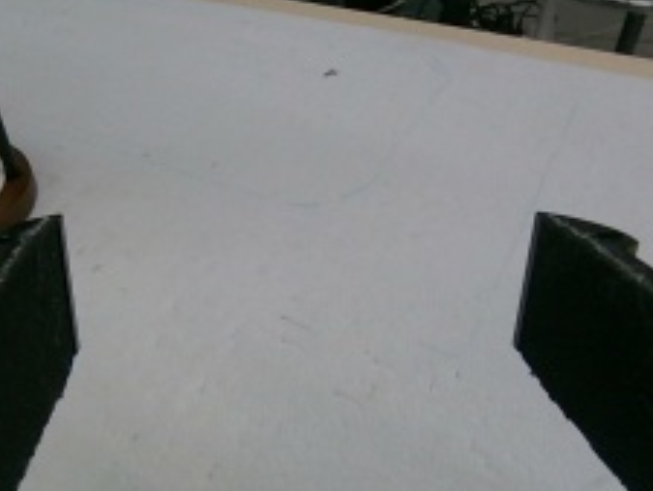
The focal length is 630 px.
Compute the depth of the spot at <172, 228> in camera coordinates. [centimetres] About 28 centimeters.
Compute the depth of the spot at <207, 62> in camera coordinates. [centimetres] About 41 centimeters.
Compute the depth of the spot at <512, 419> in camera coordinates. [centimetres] About 21 centimeters.
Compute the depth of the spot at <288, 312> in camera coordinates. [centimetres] About 24 centimeters.
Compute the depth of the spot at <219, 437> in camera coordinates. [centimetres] About 20 centimeters.
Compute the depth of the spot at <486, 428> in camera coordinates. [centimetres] About 20 centimeters.
